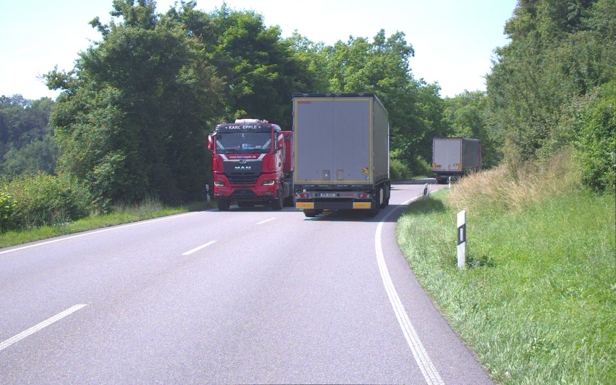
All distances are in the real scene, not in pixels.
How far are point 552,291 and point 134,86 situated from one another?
34.7 m

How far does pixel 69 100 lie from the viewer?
48700 millimetres

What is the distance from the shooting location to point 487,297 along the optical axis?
12101 mm

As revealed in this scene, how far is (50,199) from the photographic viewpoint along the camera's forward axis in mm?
32508

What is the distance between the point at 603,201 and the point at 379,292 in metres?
10.9

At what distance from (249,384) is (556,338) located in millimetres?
2631

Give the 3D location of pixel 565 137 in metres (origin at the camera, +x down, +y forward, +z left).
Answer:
(-1.53, 33.07, -7.81)

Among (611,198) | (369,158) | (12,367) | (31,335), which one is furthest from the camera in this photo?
(369,158)

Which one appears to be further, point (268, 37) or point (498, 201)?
point (268, 37)

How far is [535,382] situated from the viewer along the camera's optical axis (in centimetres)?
768

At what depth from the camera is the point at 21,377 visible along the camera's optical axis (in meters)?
8.19

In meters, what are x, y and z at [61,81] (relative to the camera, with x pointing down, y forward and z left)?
(-4.64, 48.23, 10.75)

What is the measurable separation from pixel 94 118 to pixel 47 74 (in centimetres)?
465

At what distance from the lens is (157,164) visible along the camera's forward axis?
45072mm

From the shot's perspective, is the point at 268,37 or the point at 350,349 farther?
the point at 268,37

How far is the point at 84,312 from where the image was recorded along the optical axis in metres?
12.0

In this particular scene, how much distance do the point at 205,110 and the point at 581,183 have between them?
2909 cm

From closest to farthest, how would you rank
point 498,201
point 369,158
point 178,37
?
point 498,201, point 369,158, point 178,37

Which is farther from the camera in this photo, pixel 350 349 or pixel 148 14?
pixel 148 14

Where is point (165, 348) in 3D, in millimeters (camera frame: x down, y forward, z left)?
(1386, 9568, 1224)

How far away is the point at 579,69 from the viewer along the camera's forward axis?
135 ft

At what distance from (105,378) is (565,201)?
1815 cm

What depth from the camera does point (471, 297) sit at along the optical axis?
1239 cm
